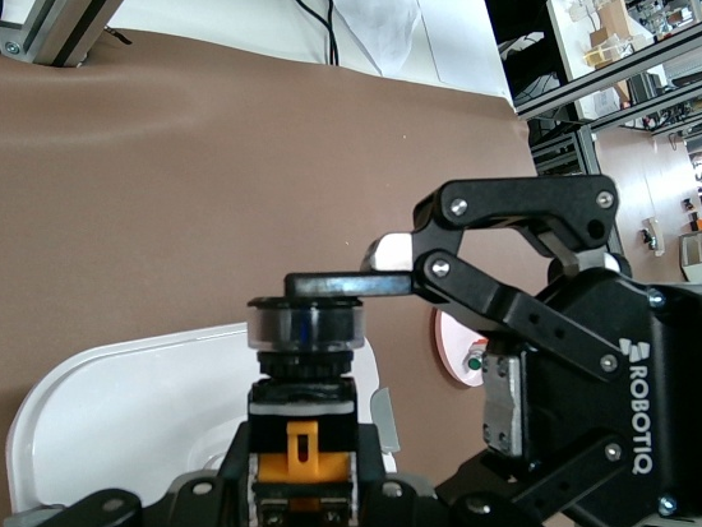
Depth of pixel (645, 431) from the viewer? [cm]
15.9 cm
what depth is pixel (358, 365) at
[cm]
49.0 cm
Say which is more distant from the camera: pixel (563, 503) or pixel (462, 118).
Pixel (462, 118)
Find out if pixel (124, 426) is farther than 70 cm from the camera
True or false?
False
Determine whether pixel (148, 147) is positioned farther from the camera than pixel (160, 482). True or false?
True
